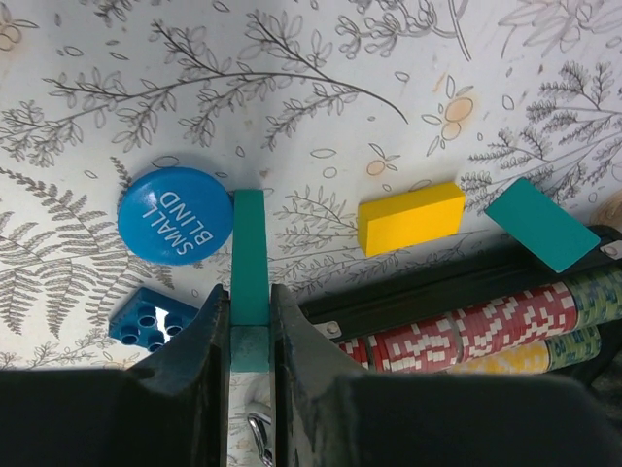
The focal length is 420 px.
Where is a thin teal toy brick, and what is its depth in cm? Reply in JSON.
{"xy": [538, 224], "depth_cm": 21.8}
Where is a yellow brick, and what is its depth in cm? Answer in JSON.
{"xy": [413, 218], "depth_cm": 20.2}
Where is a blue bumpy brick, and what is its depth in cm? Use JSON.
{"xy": [132, 325], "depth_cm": 21.3}
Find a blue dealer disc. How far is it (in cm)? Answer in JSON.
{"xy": [175, 216], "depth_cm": 17.8}
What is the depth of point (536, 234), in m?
0.220
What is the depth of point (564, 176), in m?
0.225
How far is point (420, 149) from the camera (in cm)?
19.2
